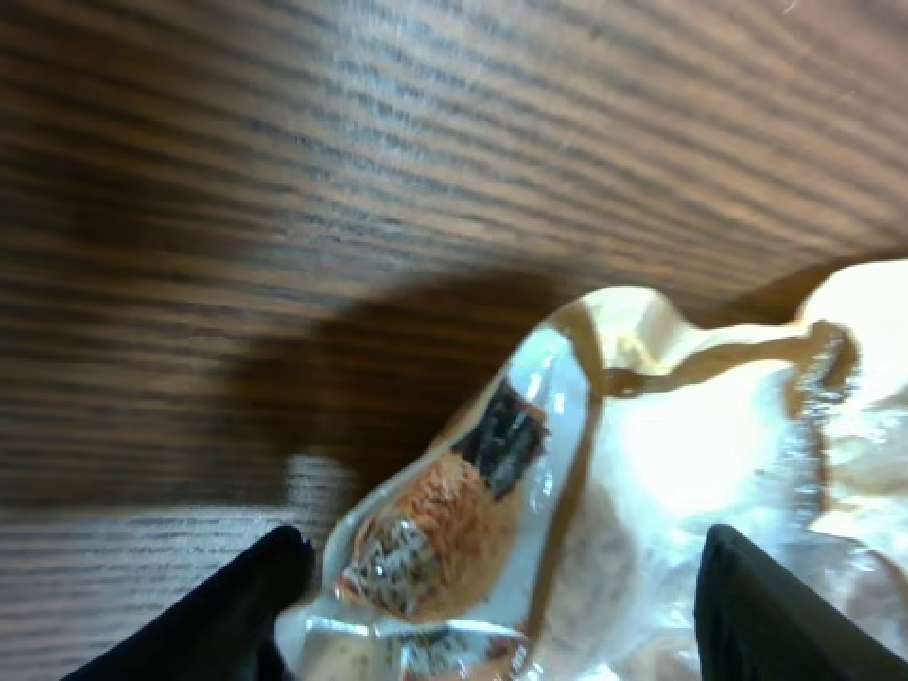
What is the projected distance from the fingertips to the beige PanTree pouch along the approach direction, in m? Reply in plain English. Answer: That'd be 0.04 m.
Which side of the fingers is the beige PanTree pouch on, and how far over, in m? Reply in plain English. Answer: It comes to 0.07 m right.
